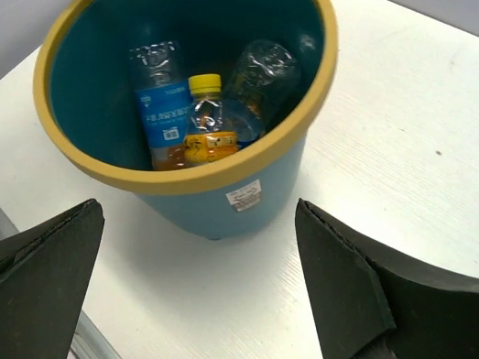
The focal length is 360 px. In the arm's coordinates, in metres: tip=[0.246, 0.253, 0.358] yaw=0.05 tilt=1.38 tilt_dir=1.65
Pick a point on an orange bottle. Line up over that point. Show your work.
Orange bottle: at (208, 125)
Spot straight below the gripper: (256, 309)
Error right in the picture ≈ -0.028 m
Error up in the picture ≈ 0.154 m
Picture right, in the arm's axes = (cos(yaw), sin(yaw)) = (cos(0.05), sin(0.05)) = (0.999, 0.050)
Picture up, in the arm's axes = (-sin(yaw), cos(yaw)) = (-0.050, 0.999)
Move = error right × picture right + error up × picture up = -0.028 × (0.999, 0.050) + 0.154 × (-0.050, 0.999) = (-0.036, 0.152) m
New position = tip + move = (0.246, 0.253) + (-0.036, 0.152) = (0.210, 0.405) m
Length of the move = √((-0.036)² + 0.152²) = 0.156 m
Lined up before moving (within 0.02 m)? 0.156 ≥ 0.02, so no
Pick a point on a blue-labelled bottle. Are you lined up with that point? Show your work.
Blue-labelled bottle: at (158, 100)
Spot straight below the gripper: (256, 309)
Error right in the picture ≈ -0.078 m
Error up in the picture ≈ 0.181 m
Picture right, in the arm's axes = (cos(yaw), sin(yaw)) = (cos(0.05), sin(0.05)) = (0.999, 0.050)
Picture up, in the arm's axes = (-sin(yaw), cos(yaw)) = (-0.050, 0.999)
Move = error right × picture right + error up × picture up = -0.078 × (0.999, 0.050) + 0.181 × (-0.050, 0.999) = (-0.087, 0.177) m
New position = tip + move = (0.246, 0.253) + (-0.087, 0.177) = (0.159, 0.430) m
Length of the move = √((-0.087)² + 0.177²) = 0.197 m
Lined up (within 0.02 m)? 0.197 ≥ 0.02, so no
